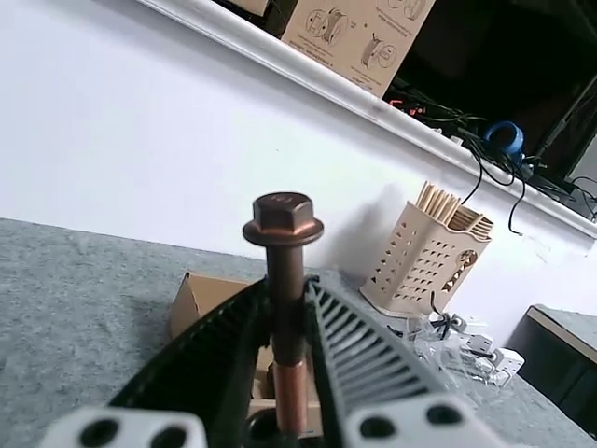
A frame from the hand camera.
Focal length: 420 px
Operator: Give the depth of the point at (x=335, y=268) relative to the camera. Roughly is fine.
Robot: The point at (x=335, y=268) has a depth from the camera of 69 cm.
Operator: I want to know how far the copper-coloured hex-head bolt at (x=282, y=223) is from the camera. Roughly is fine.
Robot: The depth of the copper-coloured hex-head bolt at (x=282, y=223) is 11 cm.
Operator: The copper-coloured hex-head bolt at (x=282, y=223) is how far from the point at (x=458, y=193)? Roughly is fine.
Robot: The vector from the point at (x=458, y=193) to the copper-coloured hex-head bolt at (x=282, y=223) has a length of 72 cm.
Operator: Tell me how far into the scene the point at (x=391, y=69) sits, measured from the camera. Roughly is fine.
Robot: Relative to the camera, the point at (x=391, y=69) sits at a depth of 59 cm.
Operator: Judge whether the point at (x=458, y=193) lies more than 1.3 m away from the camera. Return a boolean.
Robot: False
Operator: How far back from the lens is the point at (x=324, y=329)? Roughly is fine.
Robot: In camera coordinates, the point at (x=324, y=329) has a depth of 10 cm.
